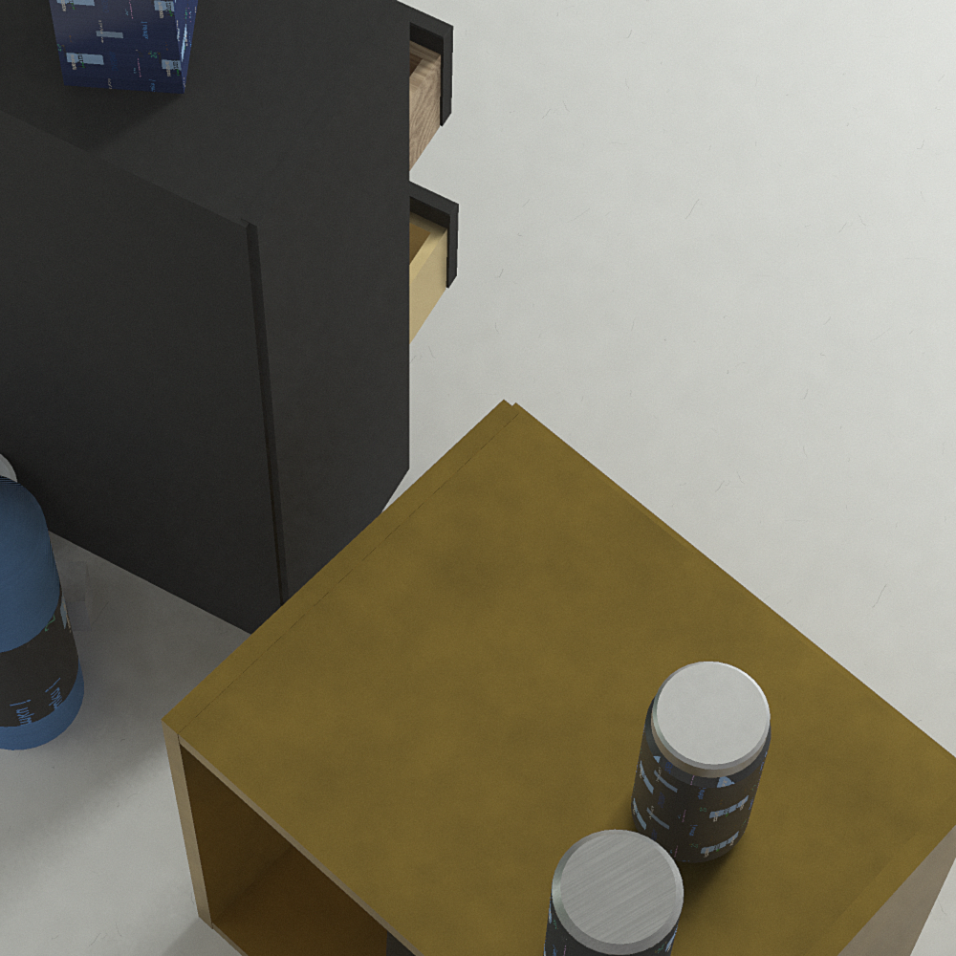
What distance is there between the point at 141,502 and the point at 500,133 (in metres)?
0.472

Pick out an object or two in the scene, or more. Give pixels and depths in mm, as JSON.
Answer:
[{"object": "jar", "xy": [701, 761], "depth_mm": 1460}]

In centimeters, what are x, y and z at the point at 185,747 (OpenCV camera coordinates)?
(-16.3, 15.1, 161.3)

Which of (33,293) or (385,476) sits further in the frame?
(385,476)

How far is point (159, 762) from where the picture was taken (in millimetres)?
1946

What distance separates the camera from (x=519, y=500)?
168.0 centimetres

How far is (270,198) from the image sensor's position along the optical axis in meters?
1.527

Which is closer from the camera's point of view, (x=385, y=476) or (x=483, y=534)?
(x=483, y=534)

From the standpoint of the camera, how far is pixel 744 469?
6.764 feet

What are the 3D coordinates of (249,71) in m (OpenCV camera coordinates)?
(-0.124, -0.221, 1.567)

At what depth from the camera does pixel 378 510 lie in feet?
6.650

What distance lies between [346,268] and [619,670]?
289mm

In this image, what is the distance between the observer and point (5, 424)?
6.263 feet

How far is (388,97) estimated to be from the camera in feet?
5.333

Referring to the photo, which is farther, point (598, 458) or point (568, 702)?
point (598, 458)

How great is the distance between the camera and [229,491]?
181.1 cm

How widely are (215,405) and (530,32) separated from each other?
63.6 centimetres

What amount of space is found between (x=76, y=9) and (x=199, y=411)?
31.6 centimetres
